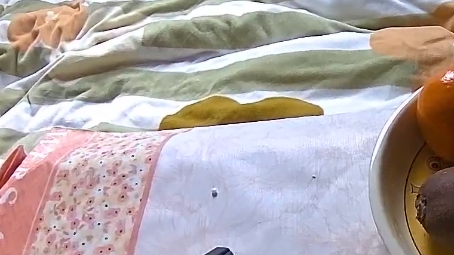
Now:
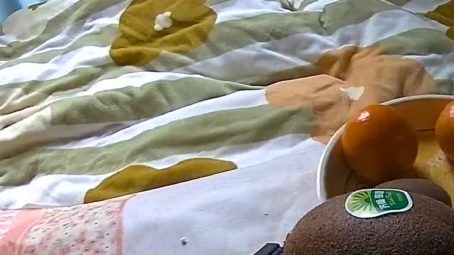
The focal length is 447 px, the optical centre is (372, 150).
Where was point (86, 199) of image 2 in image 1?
[161, 125]
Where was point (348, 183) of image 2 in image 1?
[418, 157]
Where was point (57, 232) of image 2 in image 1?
[93, 160]
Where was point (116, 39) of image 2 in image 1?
out of view
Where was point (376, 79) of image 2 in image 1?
out of view
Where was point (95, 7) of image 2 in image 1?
out of view
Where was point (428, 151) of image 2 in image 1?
out of view
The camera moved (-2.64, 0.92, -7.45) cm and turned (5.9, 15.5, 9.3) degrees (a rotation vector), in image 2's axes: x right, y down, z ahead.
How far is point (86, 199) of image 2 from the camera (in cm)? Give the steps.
Match in image 1: (161, 125)
Lens distortion: too large to triangulate
Estimated depth: about 58.8 cm
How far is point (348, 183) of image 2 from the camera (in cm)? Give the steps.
Match in image 1: (418, 157)
Lens distortion: small
With the camera's turn undone = (418, 157) rotated by (-5.9, -15.5, -9.3) degrees = (301, 206)
Disparity in x = 301 - 348 = -47 px
Pixels from centre = 301 - 372 = -71 px
Depth = (focal length * move right - pixels from centre * move ahead) / disparity = (447 * (-2.64) - (-71) * (-7.45)) / (-47) = (-1180.08 - 528.95) / (-47) = -1709.03 / (-47) = 36.4 cm
